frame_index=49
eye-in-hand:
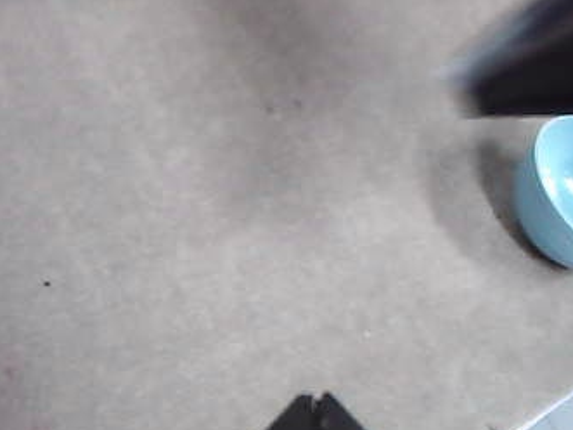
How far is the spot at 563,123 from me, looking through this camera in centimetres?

58.1 cm

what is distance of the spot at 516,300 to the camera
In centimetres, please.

53.3 cm

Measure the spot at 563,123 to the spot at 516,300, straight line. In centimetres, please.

14.3 cm

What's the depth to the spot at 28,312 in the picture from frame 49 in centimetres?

38.5 cm

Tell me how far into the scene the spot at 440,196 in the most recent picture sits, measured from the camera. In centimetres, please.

55.2 cm

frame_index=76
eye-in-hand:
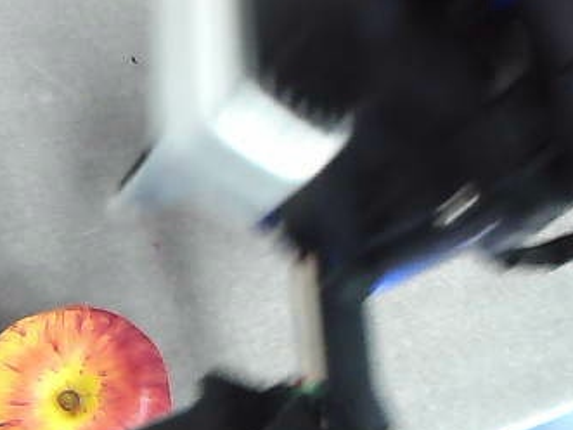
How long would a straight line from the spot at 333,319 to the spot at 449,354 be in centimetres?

25.4 cm

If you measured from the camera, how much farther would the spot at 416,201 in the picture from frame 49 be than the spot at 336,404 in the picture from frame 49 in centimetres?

41.4 cm

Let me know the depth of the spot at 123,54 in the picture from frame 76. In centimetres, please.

43.5 cm

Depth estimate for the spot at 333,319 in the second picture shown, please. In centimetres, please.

17.9 cm

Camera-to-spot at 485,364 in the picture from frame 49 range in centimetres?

49.2 cm

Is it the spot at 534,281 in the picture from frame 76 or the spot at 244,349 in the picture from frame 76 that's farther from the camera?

the spot at 534,281 in the picture from frame 76

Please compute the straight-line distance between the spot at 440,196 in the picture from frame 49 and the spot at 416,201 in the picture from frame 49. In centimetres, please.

2.4 cm

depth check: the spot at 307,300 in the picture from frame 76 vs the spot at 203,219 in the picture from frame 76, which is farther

the spot at 203,219 in the picture from frame 76

